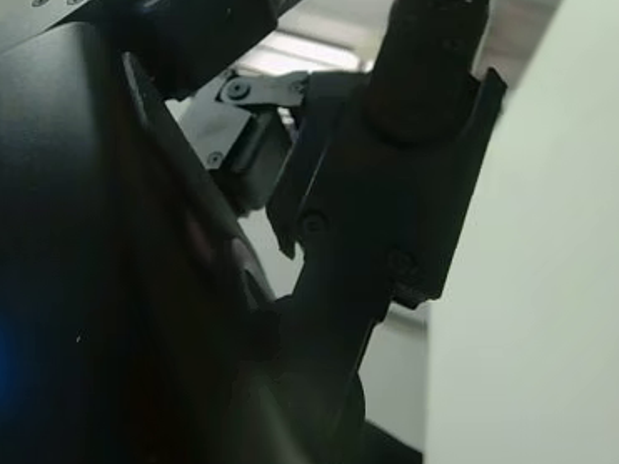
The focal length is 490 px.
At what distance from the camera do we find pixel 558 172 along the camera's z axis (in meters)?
0.49

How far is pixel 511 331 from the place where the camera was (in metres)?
0.52

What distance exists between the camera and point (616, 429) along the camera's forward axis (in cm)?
32.1

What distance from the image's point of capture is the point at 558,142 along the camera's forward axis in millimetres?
507

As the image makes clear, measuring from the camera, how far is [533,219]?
0.53 metres
